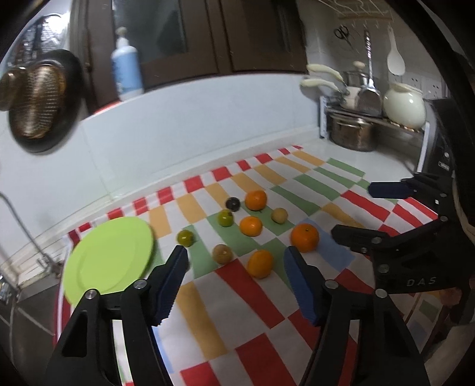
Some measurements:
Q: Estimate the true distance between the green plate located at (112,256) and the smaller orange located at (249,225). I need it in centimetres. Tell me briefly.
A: About 25.0 centimeters.
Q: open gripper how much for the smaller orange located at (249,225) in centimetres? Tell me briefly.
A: Something like 3.4 centimeters.
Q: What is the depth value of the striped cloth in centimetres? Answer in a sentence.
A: It's 16.4 centimeters away.
